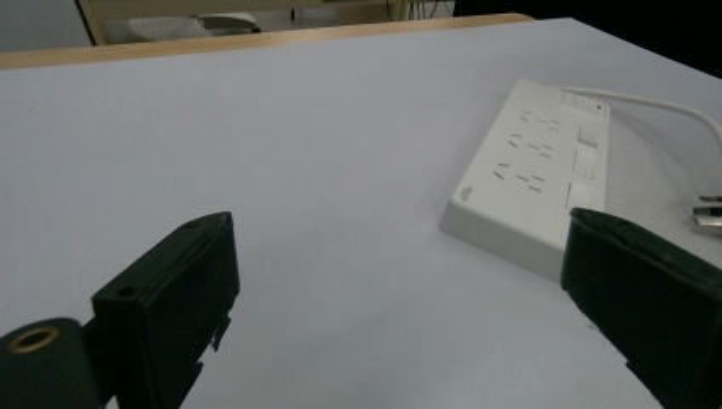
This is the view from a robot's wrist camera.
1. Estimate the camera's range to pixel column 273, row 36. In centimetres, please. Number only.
47.3
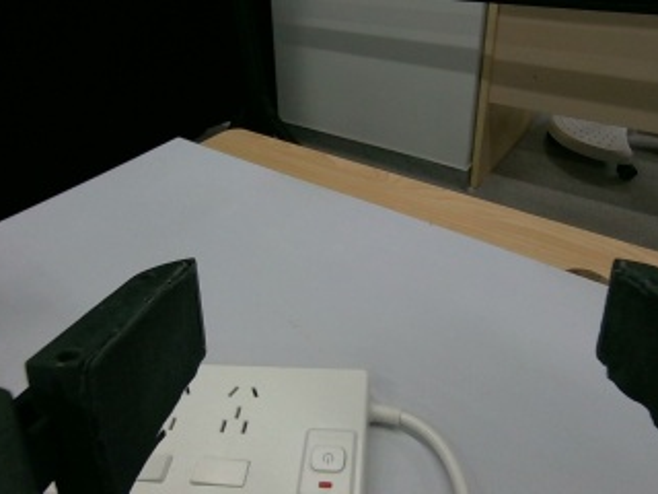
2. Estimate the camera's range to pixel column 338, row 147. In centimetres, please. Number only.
181.5
